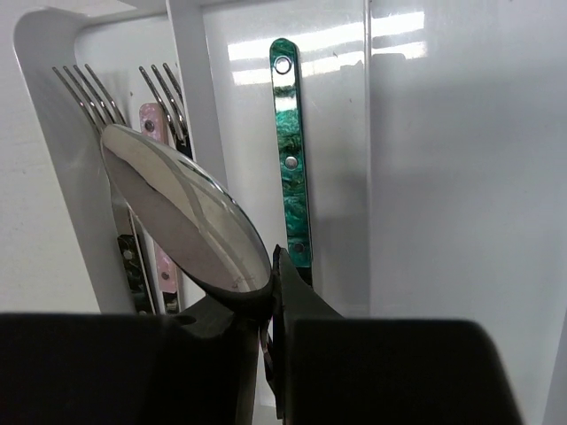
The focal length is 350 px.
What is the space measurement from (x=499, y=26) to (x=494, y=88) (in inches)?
0.99

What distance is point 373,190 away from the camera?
18.2 cm

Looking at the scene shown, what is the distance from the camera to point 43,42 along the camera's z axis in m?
0.169

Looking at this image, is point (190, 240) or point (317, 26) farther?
point (317, 26)

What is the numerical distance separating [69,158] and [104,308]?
91 mm

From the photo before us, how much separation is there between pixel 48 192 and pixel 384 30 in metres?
0.229

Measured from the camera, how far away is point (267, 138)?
0.605 feet

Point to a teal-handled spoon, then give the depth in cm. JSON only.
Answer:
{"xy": [292, 168], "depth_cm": 17.9}

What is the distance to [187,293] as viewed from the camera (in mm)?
232

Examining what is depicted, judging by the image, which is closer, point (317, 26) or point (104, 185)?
point (317, 26)

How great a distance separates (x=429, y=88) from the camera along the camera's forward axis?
16.0 centimetres

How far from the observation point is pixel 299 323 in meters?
0.034

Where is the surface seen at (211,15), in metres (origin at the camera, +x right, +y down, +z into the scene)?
(-0.036, -0.099, 0.169)

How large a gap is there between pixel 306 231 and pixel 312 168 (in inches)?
1.33

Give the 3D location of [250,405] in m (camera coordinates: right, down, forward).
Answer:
(-0.010, 0.056, 0.102)

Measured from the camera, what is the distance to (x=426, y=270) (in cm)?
19.0

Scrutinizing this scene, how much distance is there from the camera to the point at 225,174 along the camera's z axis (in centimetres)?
19.6
